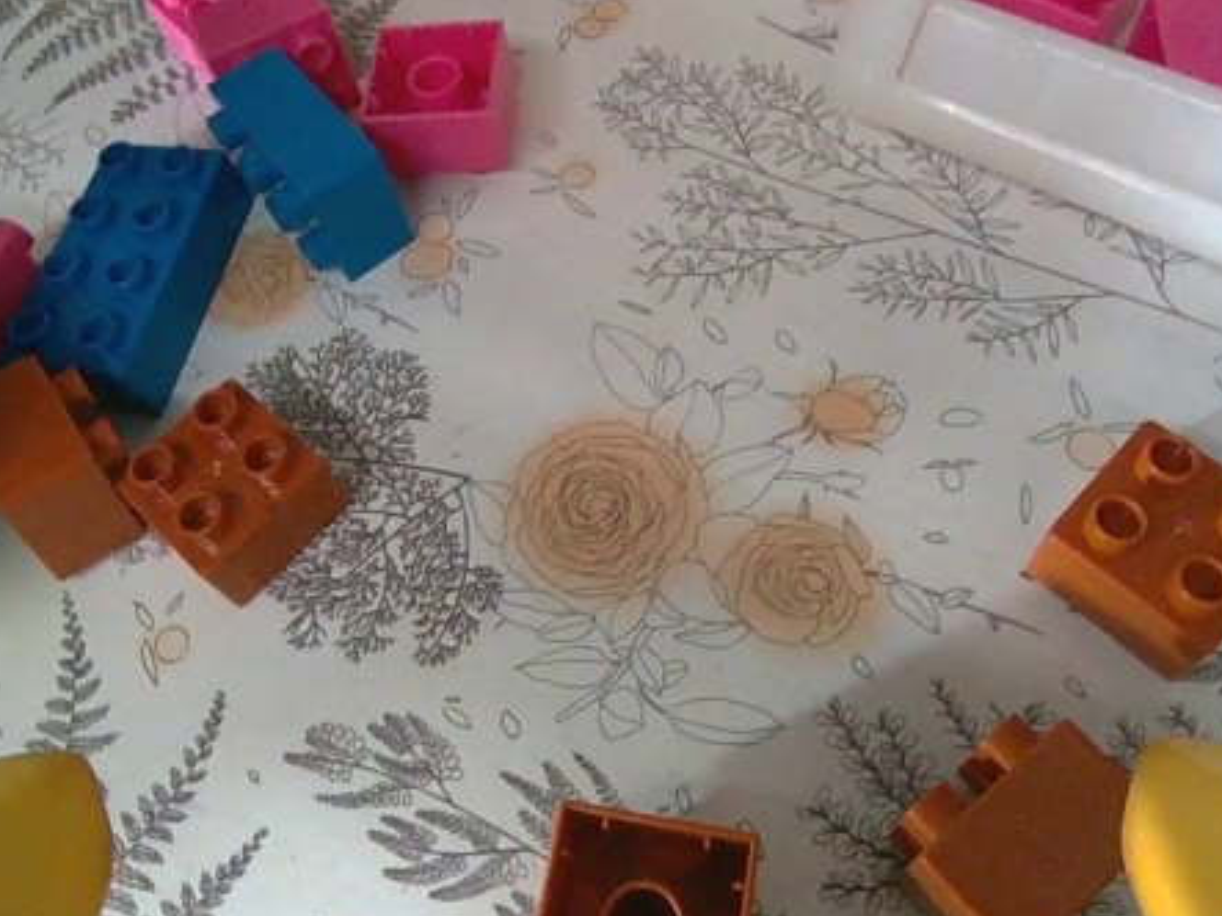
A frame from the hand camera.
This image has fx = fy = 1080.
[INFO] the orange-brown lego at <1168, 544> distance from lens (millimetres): 183
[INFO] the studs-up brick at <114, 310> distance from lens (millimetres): 236
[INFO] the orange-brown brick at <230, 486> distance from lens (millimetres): 207
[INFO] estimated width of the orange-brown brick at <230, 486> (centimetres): 3.5
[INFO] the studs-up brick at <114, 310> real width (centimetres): 3.7
